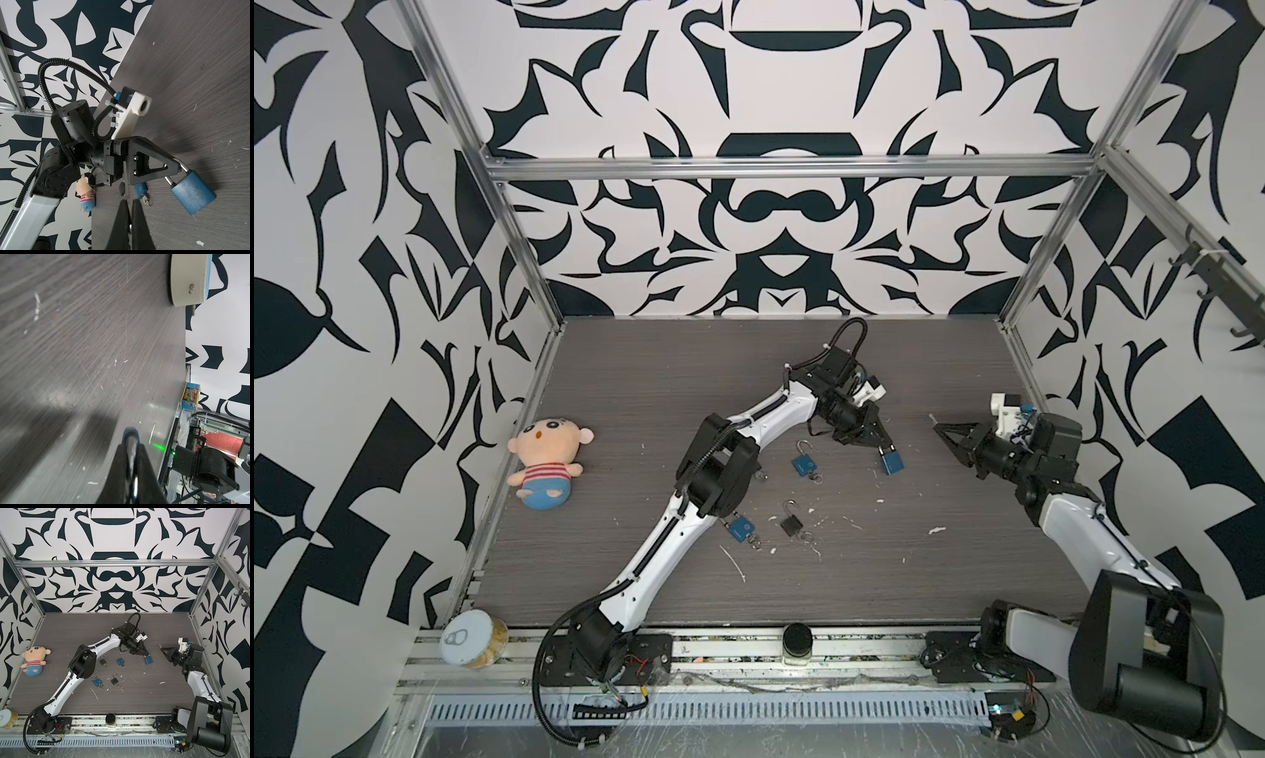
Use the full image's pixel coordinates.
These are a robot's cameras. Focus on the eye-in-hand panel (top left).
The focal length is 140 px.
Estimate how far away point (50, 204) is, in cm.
26.4
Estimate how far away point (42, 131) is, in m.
0.877
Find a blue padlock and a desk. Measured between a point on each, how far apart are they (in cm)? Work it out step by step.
Blue padlock: pixel (193, 192), depth ~ 18.9 cm
Desk: pixel (242, 86), depth ~ 17.2 cm
Gap across the image ~ 14.1 cm
Depth gap = 18.9 - 17.2 = 1.7 cm
Total distance = sqrt(gap across the image**2 + depth gap**2) = sqrt(14.1**2 + 1.7**2) = 14.2 cm
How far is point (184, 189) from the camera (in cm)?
19.4
